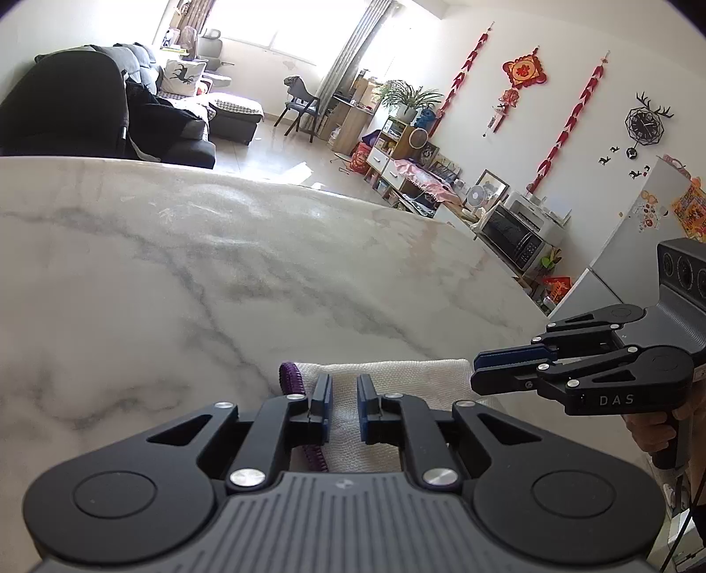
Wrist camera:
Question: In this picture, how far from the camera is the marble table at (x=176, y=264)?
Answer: 203 millimeters

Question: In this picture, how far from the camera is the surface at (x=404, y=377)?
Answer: 197 millimeters

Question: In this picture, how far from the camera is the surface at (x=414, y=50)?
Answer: 3150 millimeters

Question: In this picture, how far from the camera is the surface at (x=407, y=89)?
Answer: 2929 millimeters

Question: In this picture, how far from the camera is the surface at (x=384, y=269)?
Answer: 326 millimeters

